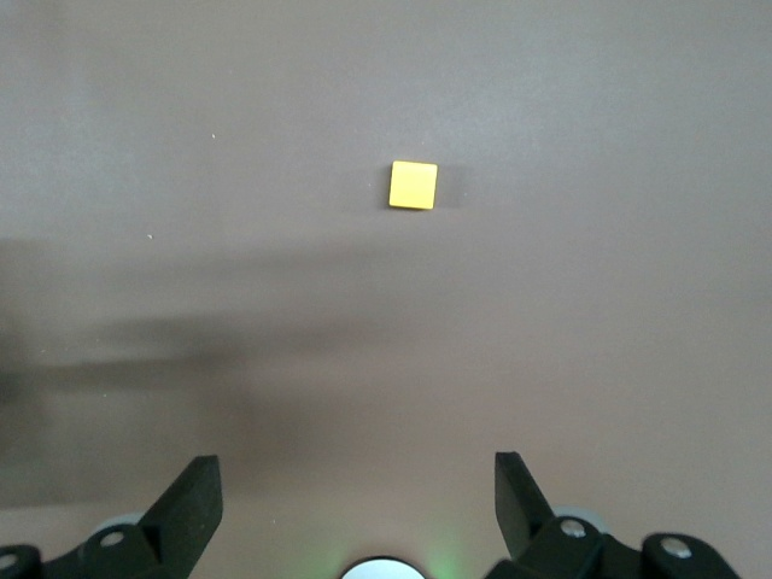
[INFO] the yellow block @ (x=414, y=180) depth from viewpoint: 52.9 cm
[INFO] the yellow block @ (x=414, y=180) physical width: 5.1 cm
